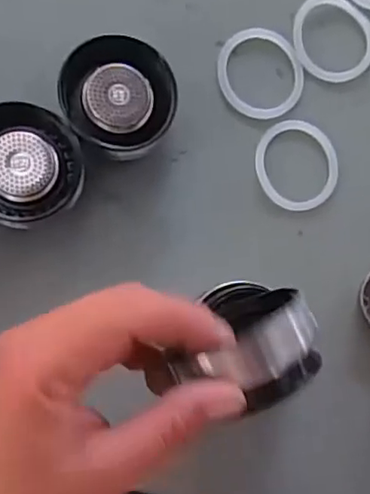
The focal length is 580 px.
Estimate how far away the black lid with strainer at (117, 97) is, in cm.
35.3
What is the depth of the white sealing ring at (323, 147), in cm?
38.7
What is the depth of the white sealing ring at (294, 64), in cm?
38.6
